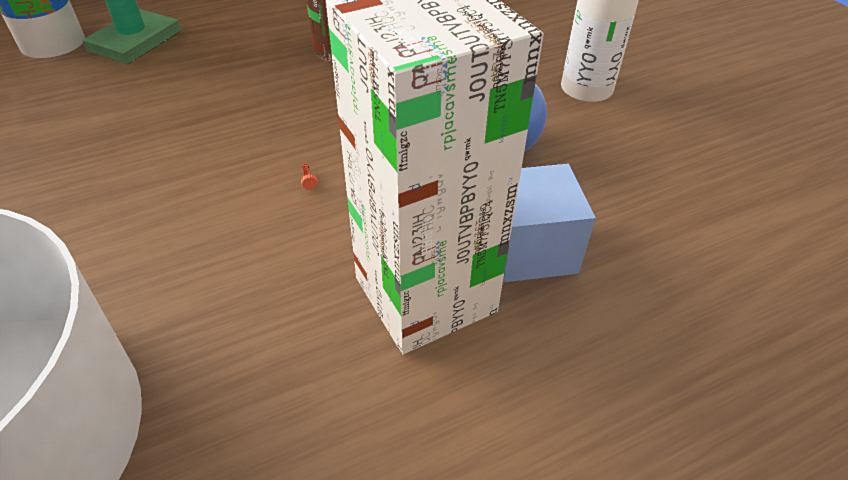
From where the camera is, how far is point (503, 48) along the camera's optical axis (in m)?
0.243

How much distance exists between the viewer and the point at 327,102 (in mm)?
545

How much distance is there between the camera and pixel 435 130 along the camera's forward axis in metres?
0.255

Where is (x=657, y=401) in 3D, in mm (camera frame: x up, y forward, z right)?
(-92, 345, 133)

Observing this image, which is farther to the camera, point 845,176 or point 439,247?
point 845,176

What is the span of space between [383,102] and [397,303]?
0.126 meters

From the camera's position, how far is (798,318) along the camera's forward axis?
15.20 inches

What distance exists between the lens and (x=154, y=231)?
43.2cm

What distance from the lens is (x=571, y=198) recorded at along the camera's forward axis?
0.384 m

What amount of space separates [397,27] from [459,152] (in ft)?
0.194

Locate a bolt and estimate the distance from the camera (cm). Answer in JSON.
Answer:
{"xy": [308, 178], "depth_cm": 45.7}

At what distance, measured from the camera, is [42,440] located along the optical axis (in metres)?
0.251

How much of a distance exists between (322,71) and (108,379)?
370 mm

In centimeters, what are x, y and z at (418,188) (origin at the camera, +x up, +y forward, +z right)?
(2.3, 27.3, -0.2)

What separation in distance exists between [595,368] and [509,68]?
19.4 cm

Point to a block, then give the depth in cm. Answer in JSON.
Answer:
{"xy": [548, 225], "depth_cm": 37.0}

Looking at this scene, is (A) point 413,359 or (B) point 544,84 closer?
(A) point 413,359

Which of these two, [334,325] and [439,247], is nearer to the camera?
[439,247]

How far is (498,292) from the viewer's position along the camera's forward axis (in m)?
0.370
